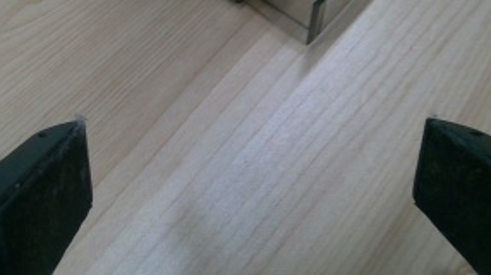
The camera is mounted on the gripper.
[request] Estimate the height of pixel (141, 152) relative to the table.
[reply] 0.000 m
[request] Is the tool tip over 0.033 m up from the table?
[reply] Yes
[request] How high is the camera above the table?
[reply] 0.151 m
